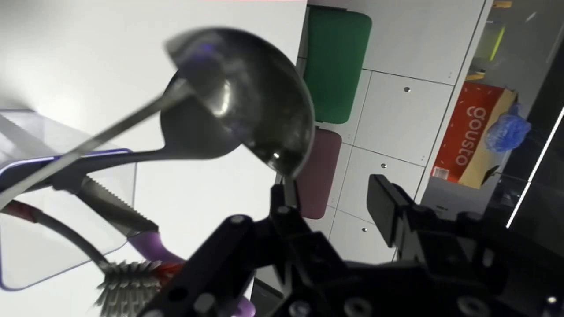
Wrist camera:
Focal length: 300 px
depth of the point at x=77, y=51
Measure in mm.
362 mm
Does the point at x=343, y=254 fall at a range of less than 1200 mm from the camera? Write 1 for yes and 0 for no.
0
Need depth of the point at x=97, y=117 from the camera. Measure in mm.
406 mm
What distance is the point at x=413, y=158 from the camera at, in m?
1.490 m
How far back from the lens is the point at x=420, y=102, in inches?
55.6 in
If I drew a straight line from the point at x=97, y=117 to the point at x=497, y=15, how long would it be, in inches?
79.5 in
